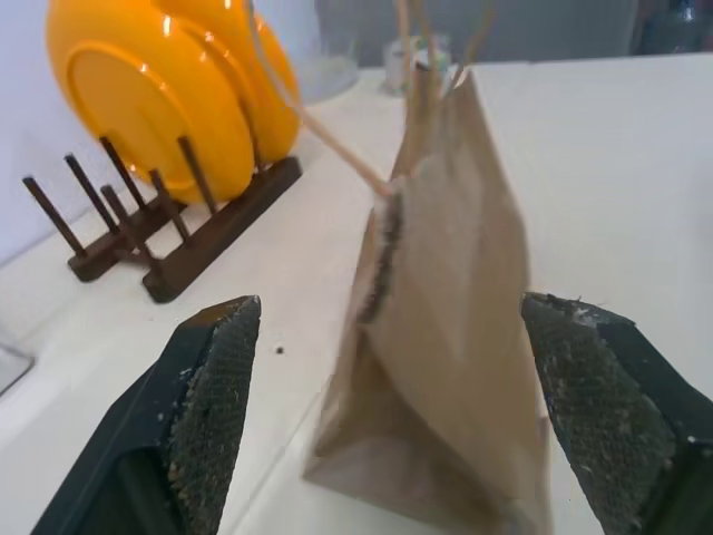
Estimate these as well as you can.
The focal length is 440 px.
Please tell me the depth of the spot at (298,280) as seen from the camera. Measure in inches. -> Close to 12.9 in.
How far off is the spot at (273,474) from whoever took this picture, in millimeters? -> Roughly 214 mm from the viewpoint.
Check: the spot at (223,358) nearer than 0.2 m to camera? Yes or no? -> yes
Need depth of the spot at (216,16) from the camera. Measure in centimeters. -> That's 33.2 cm.
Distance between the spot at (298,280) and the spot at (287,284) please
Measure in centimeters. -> About 0.8 cm.
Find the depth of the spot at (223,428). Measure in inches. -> Maybe 3.0 in.
